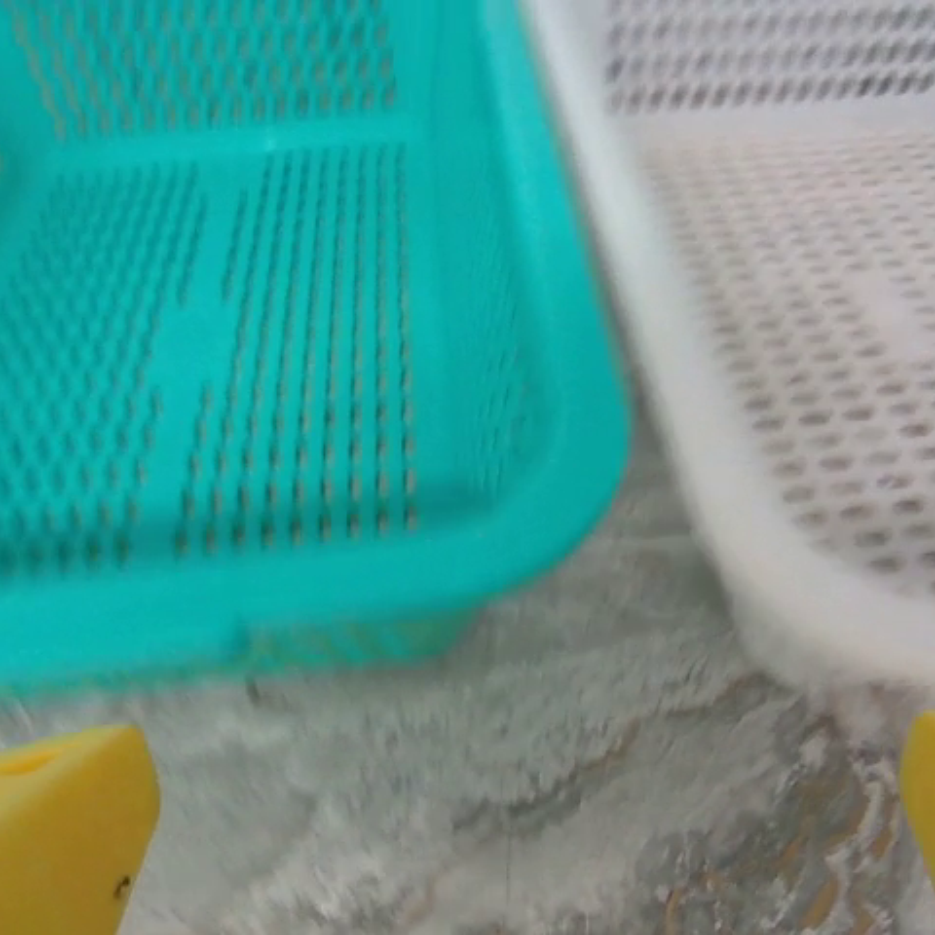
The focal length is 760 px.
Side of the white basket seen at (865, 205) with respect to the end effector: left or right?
Easy: right.
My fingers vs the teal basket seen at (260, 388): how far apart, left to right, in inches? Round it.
Probably 4 in left.
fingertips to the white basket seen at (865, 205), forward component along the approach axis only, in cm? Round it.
Close to 28 cm.
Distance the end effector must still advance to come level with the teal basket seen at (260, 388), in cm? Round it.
The teal basket seen at (260, 388): 19 cm.
